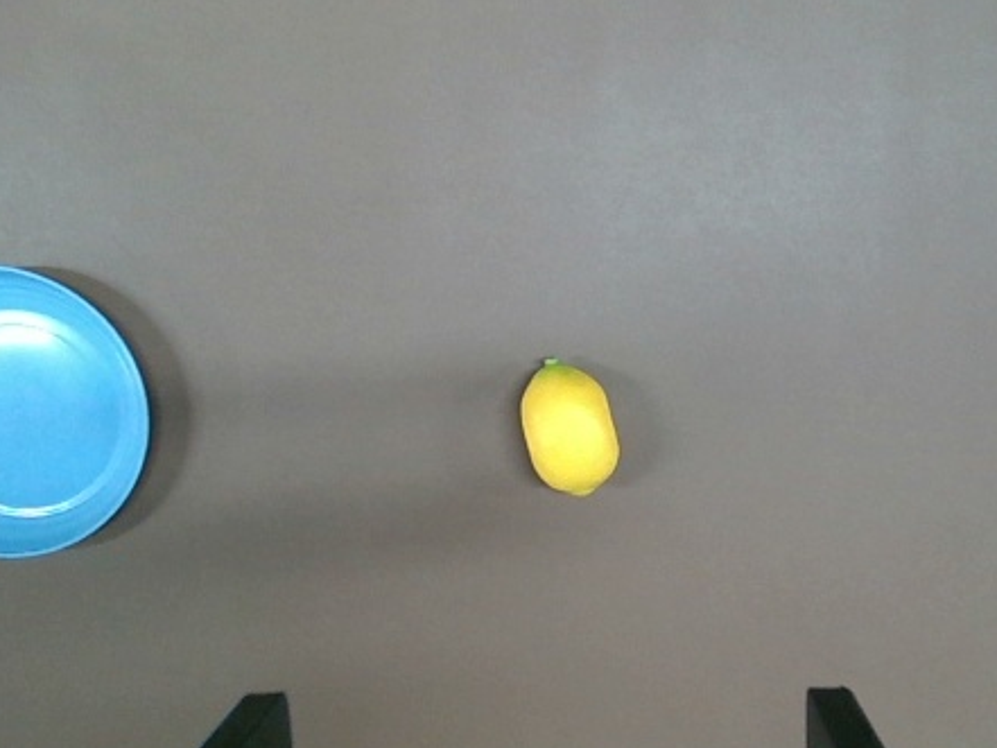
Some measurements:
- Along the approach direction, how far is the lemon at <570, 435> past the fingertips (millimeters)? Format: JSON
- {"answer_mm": 392}
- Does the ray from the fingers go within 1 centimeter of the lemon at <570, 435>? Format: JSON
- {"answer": false}
